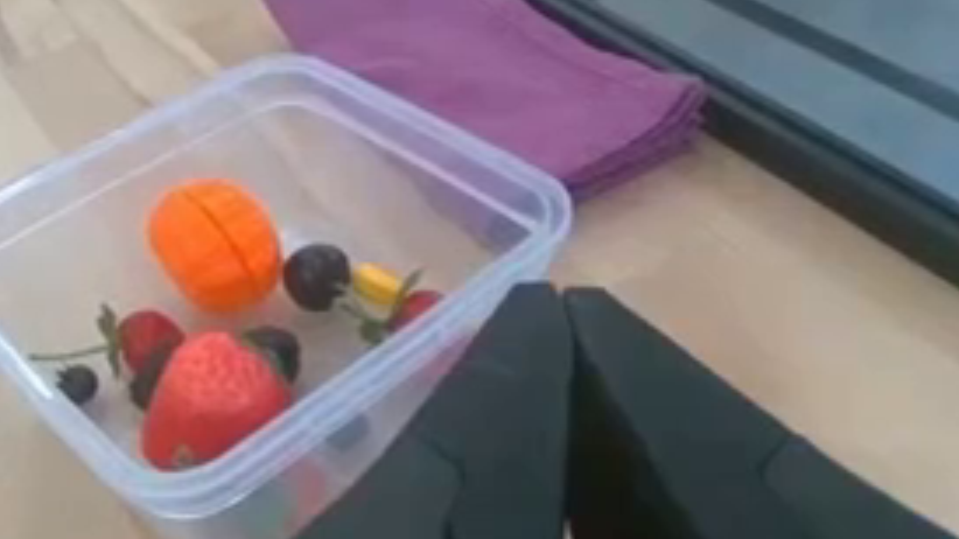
Question: How far is the orange ball at [211, 236] from me, looking through this camera? Reply in plain English.
Answer: Approximately 411 mm.

Question: the red strawberry at [222, 393] vs the purple cloth at [400, 12], which is further away
Reply in plain English.
Answer: The purple cloth is further.

Question: In this image, is the orange ball at [211, 236] narrower than 20 mm? (Y/N)
Answer: N.

Question: Find the depth of the container at [376, 180]. Reply in plain English.
Answer: About 446 mm.

